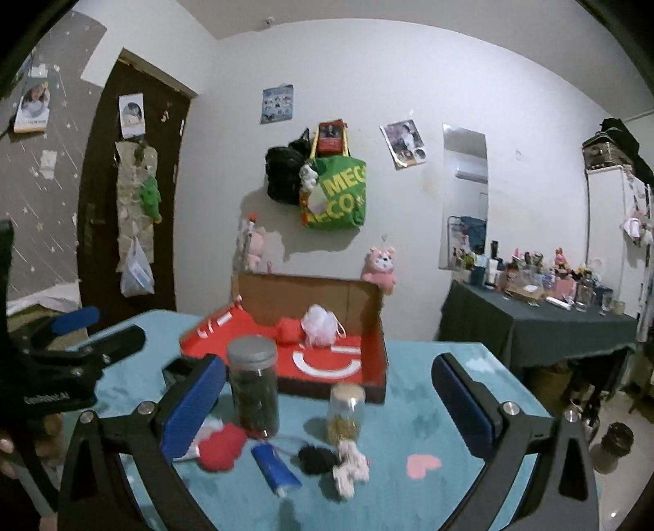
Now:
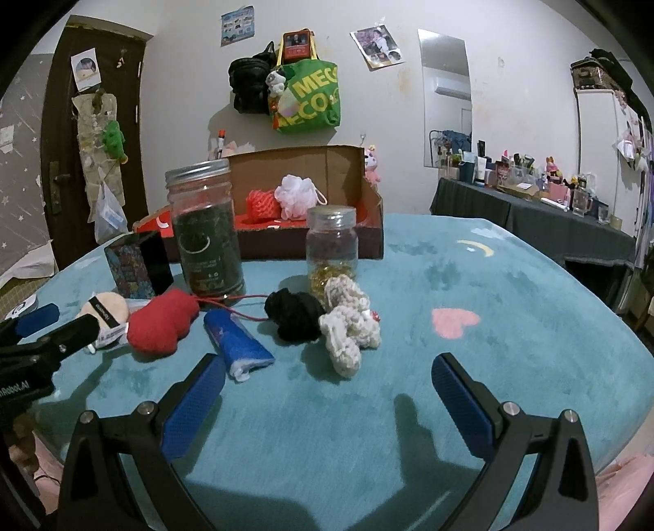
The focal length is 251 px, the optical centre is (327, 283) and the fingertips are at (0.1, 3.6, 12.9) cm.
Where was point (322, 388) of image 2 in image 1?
[330, 505]
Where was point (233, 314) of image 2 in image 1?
[273, 449]
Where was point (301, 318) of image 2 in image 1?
[320, 466]
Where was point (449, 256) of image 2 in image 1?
[435, 403]
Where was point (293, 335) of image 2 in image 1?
[314, 472]
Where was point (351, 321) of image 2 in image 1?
[351, 471]
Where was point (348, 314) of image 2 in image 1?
[350, 469]
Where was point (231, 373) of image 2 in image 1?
[276, 492]
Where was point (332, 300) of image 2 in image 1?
[341, 456]
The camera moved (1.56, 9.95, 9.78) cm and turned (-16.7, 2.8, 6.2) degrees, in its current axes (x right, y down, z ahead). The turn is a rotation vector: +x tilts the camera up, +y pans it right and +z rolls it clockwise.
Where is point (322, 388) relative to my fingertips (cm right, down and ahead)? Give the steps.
Match in image 1: (330, 505)
Lens distortion: too large to triangulate
Depth by eye ≈ 13.5 cm
Right of the camera ≈ -0.3 cm
Down from the camera ≈ 6.0 cm
Offset = (right, down, depth) − fingertips = (-0.3, 6.0, 13.5) − (0.1, 3.6, 12.9) = (-0.4, 2.4, 0.6) cm
Between the fingers? no
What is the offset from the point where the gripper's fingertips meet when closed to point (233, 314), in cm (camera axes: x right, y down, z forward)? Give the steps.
Match in image 1: (273, 449)
Lens distortion: too large to triangulate
Depth by eye ≈ 18.5 cm
Right of the camera ≈ -7.3 cm
Down from the camera ≈ 2.4 cm
Offset = (right, down, depth) − fingertips = (-7.3, 2.4, 18.5) − (0.1, 3.6, 12.9) = (-7.4, -1.2, 5.6) cm
Between the fingers? no
